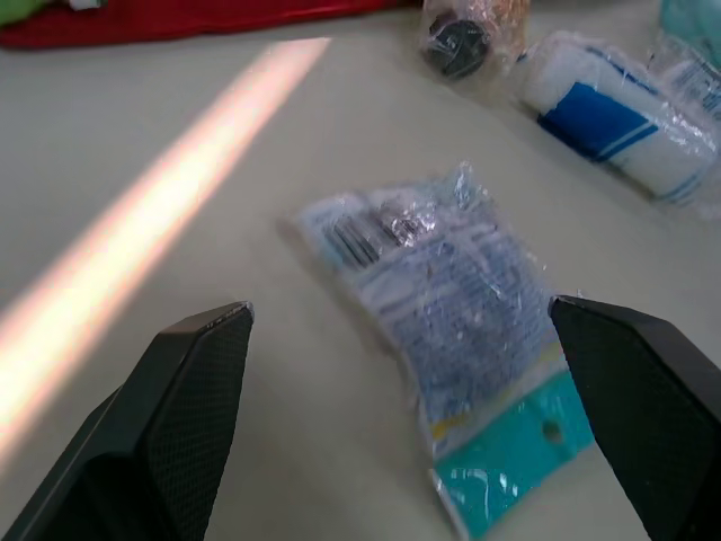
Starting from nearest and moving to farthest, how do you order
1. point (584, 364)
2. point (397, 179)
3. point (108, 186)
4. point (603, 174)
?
point (584, 364) → point (108, 186) → point (397, 179) → point (603, 174)

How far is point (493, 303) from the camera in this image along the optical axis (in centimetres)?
13.0

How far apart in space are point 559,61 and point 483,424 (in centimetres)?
15.8

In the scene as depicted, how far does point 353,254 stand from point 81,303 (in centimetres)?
6.8

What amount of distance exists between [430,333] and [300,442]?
0.04 metres

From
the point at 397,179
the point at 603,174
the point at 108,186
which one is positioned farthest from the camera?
the point at 603,174

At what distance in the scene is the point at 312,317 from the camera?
0.12 meters

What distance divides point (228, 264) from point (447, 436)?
7.4 cm

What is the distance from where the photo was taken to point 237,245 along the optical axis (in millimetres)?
123

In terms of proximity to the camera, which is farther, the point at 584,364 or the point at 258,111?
the point at 258,111

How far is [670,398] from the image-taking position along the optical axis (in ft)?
0.21

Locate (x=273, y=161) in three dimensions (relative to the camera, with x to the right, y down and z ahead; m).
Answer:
(-0.029, -0.035, 0.142)

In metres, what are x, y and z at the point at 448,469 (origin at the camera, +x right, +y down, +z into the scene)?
(0.022, 0.050, 0.111)

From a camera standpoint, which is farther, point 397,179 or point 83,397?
point 397,179

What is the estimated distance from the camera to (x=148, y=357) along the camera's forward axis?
7.0 cm

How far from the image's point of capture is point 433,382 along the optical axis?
0.382 ft

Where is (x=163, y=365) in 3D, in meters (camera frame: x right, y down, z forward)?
(-0.030, 0.014, 0.067)

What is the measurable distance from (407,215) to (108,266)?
0.08 m

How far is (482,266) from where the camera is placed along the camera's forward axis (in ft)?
0.44

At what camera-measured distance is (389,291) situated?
123 mm

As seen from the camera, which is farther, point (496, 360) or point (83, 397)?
point (496, 360)

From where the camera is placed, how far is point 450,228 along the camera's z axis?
0.459 ft

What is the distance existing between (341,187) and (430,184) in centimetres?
3.2
